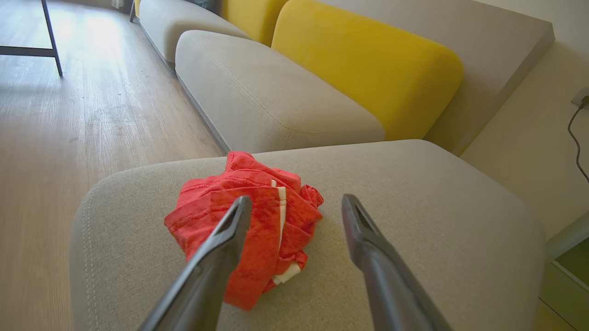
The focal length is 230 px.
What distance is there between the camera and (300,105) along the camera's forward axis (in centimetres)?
69.9

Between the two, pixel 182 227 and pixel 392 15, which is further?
pixel 392 15

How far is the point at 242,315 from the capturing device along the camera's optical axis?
20.7cm

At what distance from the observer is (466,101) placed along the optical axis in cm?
98.8

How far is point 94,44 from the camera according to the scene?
1544 mm

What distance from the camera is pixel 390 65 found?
0.925m

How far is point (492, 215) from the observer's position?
48.5 centimetres

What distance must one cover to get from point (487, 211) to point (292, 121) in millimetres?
504

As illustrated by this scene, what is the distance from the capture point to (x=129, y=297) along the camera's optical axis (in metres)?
0.204

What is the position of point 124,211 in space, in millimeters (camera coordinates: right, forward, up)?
(-204, 273, -56)

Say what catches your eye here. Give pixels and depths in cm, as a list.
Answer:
- dark table leg (53, 42): 103.6 cm
- seat (414, 207): 42.0 cm
- yellow back cushion (368, 60): 99.6 cm

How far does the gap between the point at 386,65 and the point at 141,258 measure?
102.2cm

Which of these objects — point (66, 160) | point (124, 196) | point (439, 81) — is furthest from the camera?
point (439, 81)

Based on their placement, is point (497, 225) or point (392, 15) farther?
point (392, 15)

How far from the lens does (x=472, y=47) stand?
3.089 ft

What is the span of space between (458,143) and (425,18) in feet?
2.015

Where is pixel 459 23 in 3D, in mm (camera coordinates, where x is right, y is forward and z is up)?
(723, 965, 621)

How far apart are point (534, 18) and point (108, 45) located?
7.833 ft
